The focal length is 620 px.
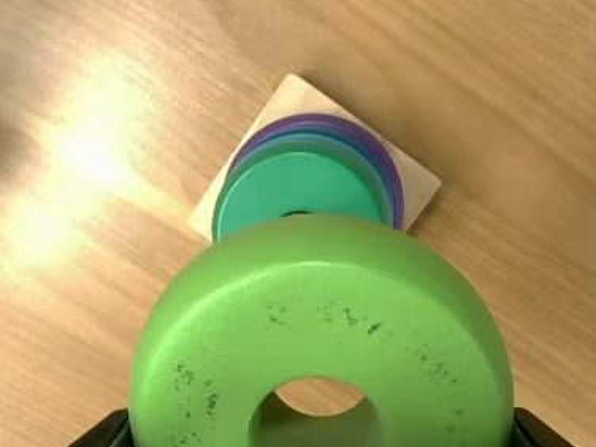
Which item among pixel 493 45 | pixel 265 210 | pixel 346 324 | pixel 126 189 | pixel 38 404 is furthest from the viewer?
pixel 38 404

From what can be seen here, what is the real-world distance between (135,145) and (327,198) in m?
0.135

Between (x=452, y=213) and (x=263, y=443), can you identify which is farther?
(x=452, y=213)

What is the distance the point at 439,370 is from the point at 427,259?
14 mm

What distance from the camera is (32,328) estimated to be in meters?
0.318

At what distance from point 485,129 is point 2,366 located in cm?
27.1

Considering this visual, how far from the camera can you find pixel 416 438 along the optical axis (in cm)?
8.0

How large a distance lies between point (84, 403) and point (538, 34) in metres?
0.289

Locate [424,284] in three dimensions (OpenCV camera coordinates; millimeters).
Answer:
(16, 7, 75)

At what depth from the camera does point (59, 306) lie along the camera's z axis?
31.5 cm

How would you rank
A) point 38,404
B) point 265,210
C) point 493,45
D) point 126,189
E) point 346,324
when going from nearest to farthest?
point 346,324 < point 265,210 < point 493,45 < point 126,189 < point 38,404

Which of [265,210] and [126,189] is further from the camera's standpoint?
[126,189]

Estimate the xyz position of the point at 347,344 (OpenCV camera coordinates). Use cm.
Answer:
(0.6, 1.5, 7.7)

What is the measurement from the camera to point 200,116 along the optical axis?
0.294 meters

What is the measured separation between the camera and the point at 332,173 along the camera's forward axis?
19.7 centimetres

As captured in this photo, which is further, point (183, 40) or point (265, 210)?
point (183, 40)

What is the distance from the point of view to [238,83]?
0.291 m

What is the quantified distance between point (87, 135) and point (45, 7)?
2.46 inches

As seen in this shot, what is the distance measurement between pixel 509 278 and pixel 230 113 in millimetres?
156

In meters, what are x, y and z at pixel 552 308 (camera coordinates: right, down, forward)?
(0.125, 0.042, 0.297)

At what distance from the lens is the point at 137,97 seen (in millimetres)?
295

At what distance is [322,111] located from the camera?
0.270 metres

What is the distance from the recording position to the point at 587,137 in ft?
0.928
